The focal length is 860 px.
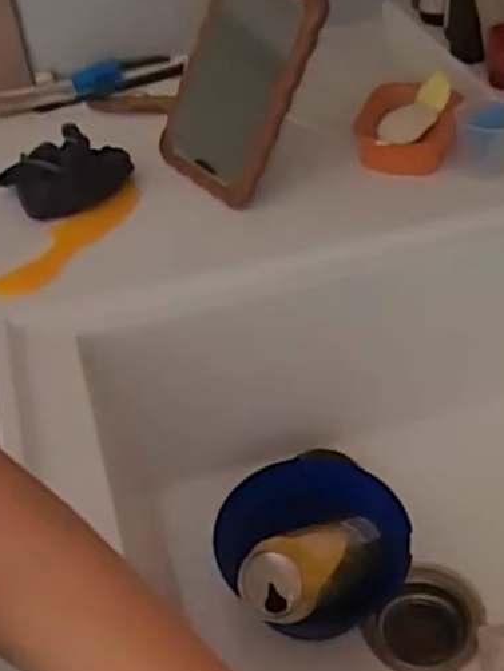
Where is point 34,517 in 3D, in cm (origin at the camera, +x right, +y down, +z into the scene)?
(-9.6, 8.1, 38.0)

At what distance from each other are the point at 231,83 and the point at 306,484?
1.373 ft

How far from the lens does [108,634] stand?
373mm

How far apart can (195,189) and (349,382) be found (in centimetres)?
26.9

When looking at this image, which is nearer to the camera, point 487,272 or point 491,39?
point 487,272

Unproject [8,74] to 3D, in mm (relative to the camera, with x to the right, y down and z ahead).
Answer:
(-307, -329, 1130)

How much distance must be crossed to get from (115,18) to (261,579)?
0.80 metres

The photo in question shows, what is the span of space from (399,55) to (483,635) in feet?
2.35

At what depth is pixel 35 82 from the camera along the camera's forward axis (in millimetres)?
1121

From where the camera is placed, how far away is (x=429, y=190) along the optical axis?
0.90 m

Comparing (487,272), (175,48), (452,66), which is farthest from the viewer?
(175,48)

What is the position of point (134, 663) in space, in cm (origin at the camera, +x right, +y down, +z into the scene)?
(-5.2, 14.5, 37.2)

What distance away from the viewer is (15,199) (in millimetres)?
909

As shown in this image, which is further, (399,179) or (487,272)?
(399,179)

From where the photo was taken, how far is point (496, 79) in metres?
0.97

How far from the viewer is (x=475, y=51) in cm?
103.2

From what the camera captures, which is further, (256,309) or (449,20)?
(449,20)

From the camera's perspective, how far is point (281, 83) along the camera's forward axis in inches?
33.91

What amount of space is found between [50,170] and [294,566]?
500 mm

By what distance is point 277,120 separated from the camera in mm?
883

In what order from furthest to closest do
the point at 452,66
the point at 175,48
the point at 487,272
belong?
the point at 175,48 > the point at 452,66 > the point at 487,272

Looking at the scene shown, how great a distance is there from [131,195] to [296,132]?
0.19 m

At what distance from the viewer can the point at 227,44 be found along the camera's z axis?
2.930 ft
